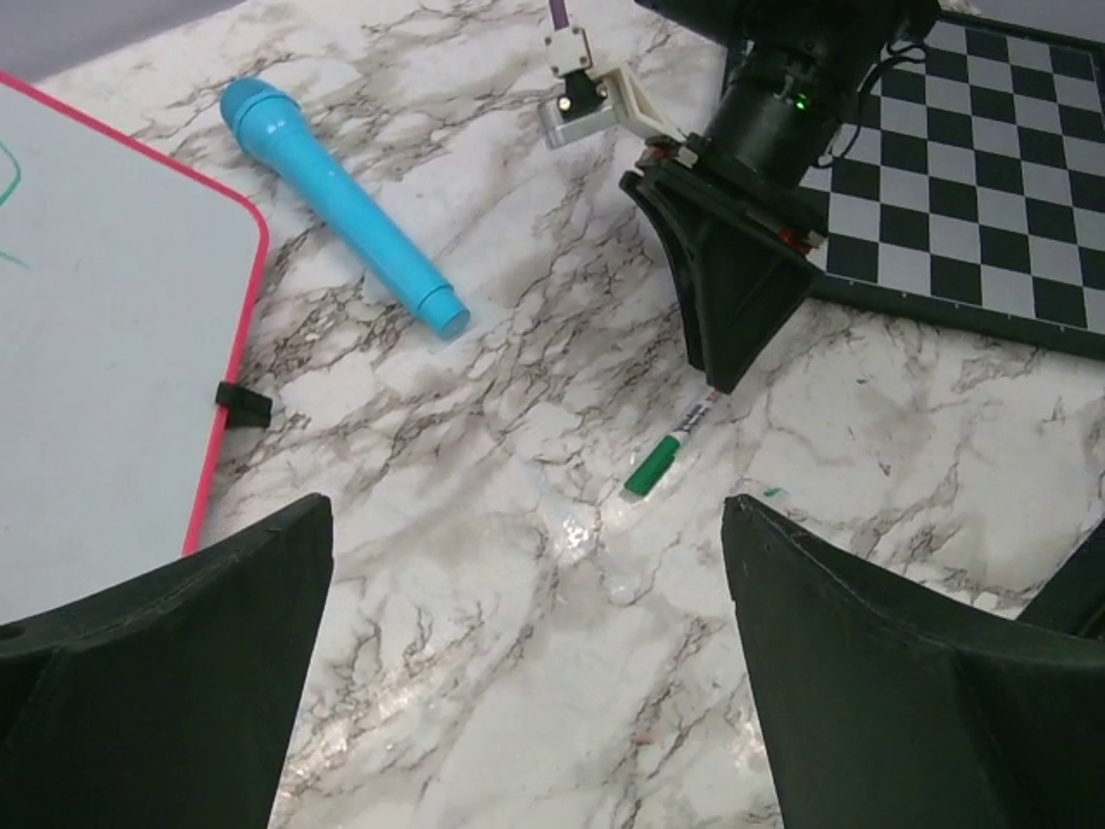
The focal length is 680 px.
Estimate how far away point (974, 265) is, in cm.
46.0
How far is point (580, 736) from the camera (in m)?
0.348
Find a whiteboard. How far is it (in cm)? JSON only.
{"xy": [132, 259], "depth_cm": 36.1}
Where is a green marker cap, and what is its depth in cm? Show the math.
Pixel: (646, 475)
Opposite edges: (633, 492), (676, 438)
Size in pixels = sqrt((676 - 633)^2 + (492 - 438)^2) = 69 px
Real size: about 4.2 cm
Distance from the camera = focal length * real size / size in pixels = 680 * 4.2 / 69 = 41.4 cm
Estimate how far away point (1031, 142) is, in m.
0.510
